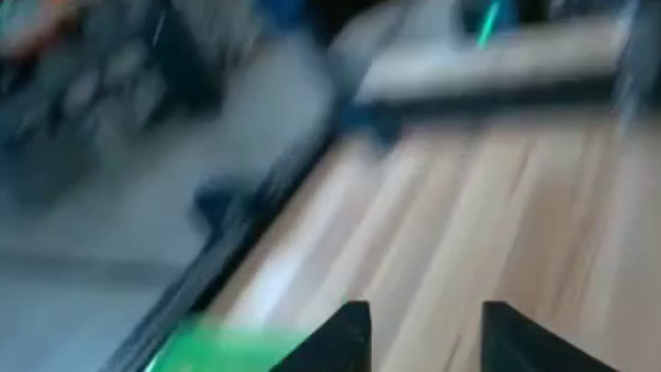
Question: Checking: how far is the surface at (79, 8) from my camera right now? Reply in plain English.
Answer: Looks like 11.9 ft.

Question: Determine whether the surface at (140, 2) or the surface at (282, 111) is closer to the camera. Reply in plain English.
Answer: Looks like the surface at (282, 111).

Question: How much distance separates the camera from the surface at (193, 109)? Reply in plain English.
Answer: The depth is 12.1 ft.

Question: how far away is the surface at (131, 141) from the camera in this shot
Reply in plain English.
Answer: 12.6 ft, roughly.

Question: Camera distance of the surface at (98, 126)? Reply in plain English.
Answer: Around 13.4 ft.

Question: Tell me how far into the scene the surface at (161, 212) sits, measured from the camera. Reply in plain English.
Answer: 9.4 ft or so.

